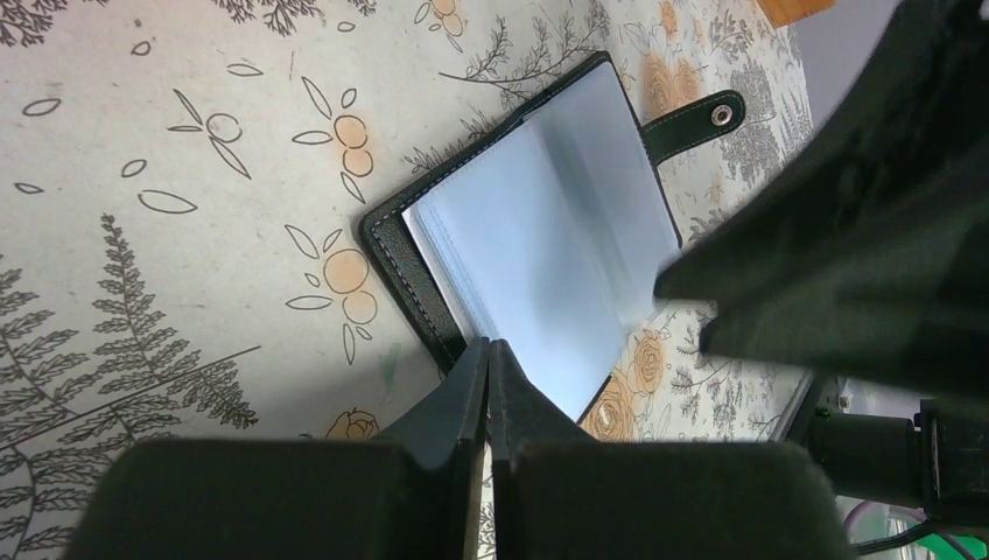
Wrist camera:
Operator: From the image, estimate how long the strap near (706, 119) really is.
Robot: approx. 0.047 m
